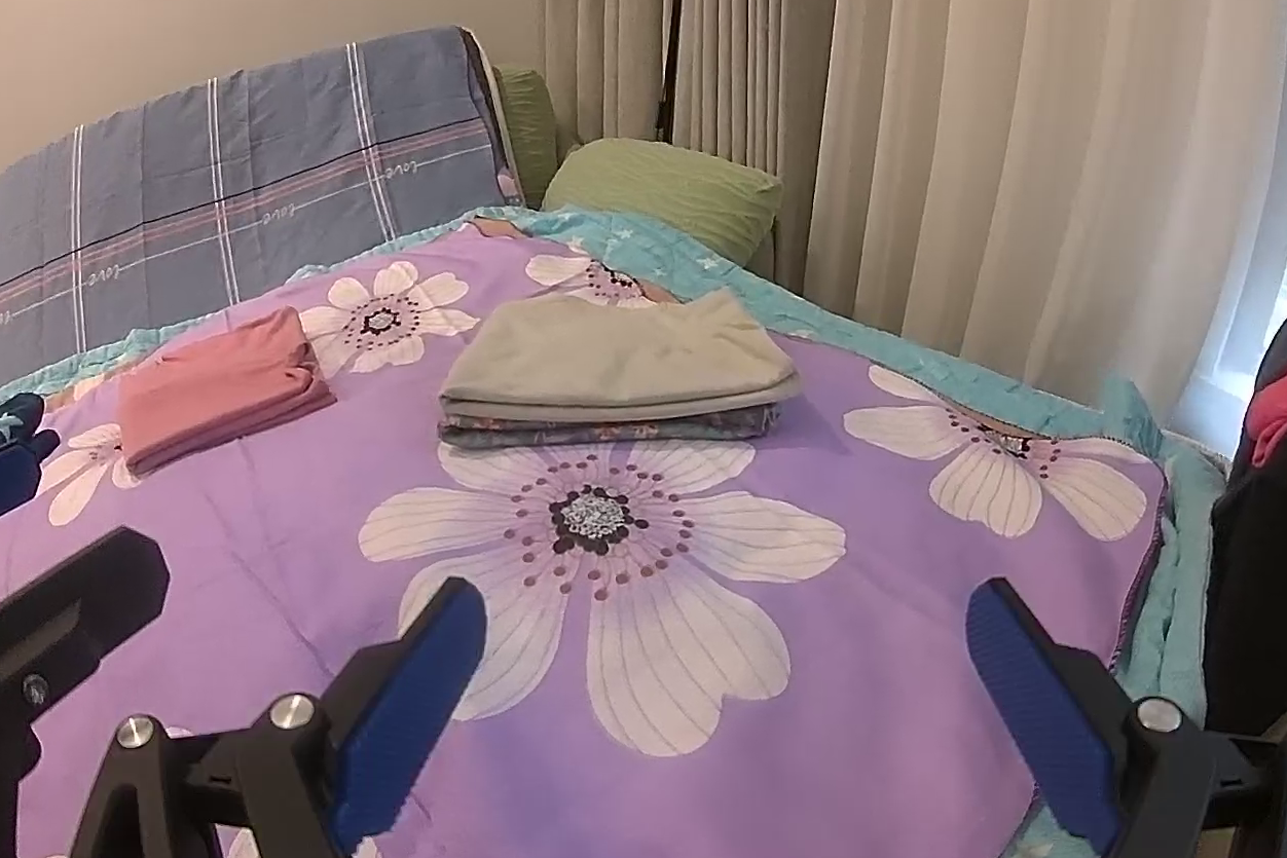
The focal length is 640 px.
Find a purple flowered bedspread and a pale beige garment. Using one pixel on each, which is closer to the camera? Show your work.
Purple flowered bedspread: at (725, 753), depth: about 21.7 cm
Pale beige garment: at (548, 360), depth: about 41.3 cm
Depths: 21.7 < 41.3
Closer to the camera: purple flowered bedspread
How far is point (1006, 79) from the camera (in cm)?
73.2
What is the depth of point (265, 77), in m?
0.87
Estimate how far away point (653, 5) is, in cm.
112.7
